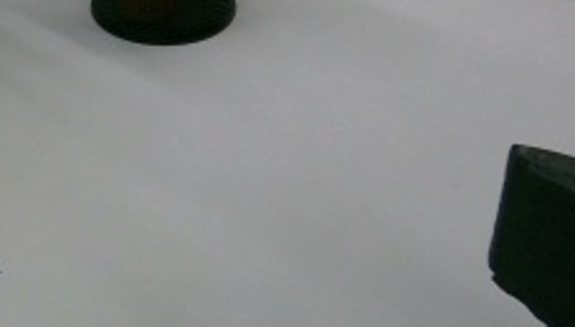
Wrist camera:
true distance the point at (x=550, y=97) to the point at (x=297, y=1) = 0.145 meters
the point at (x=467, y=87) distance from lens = 0.292 meters
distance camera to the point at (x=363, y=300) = 0.192 meters
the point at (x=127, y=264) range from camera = 0.186 meters
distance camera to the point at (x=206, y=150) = 0.231 meters
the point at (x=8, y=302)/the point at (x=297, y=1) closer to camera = the point at (x=8, y=302)
